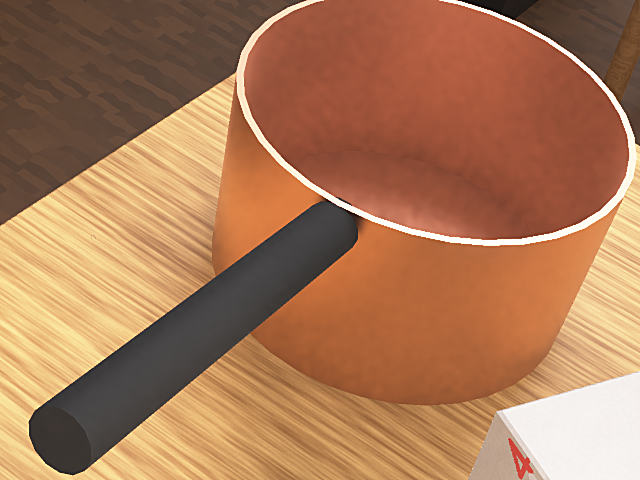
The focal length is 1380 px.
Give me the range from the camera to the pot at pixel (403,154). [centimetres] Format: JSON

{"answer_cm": 69.5}

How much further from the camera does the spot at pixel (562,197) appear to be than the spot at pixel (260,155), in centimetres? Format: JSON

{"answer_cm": 10.6}

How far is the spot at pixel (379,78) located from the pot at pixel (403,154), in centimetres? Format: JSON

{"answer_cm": 4.8}

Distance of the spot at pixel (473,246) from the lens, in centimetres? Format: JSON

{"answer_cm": 51.5}

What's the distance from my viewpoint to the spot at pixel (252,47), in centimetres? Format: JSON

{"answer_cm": 58.2}

